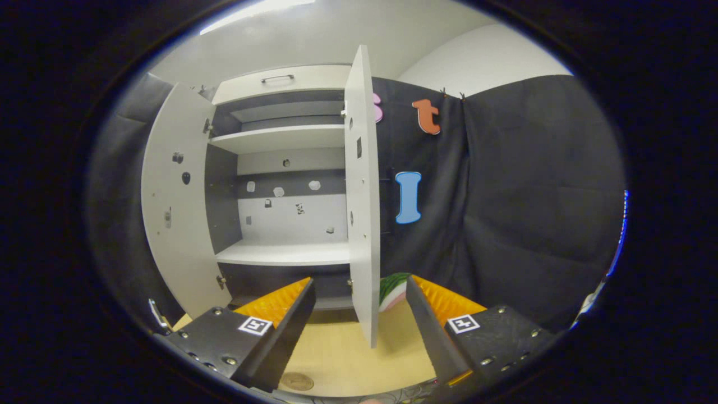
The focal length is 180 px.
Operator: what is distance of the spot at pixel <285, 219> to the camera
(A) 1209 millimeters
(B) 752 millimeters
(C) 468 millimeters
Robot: B
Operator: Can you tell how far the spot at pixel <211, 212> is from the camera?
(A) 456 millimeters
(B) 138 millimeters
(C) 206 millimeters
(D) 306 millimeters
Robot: A
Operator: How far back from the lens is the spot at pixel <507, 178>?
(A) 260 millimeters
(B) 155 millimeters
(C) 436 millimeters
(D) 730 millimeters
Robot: D
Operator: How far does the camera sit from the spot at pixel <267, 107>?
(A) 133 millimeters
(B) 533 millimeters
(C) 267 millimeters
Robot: B
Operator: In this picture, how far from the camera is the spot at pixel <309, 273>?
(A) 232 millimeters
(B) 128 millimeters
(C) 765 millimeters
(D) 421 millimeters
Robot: C
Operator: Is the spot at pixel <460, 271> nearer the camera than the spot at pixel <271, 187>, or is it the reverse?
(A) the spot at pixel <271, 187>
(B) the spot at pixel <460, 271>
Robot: A
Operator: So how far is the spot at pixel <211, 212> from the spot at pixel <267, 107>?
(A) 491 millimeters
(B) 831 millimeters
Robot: A
